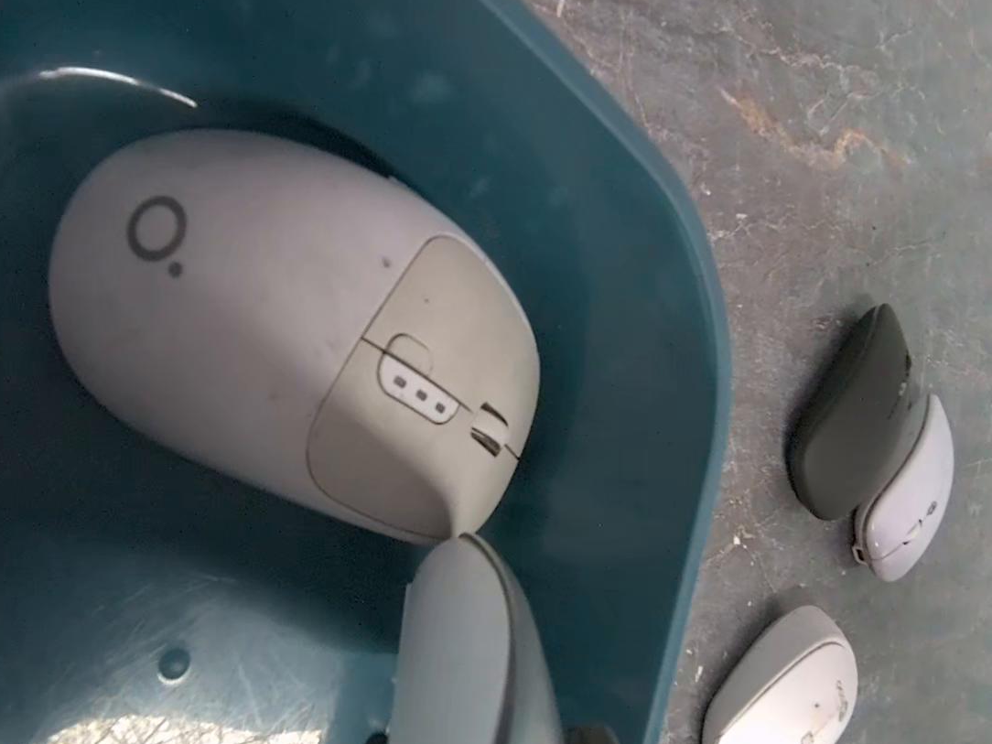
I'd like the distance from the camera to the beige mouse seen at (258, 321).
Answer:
about 0.10 m
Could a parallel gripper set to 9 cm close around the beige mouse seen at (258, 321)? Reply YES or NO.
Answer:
YES
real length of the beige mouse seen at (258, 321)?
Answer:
about 0.10 m
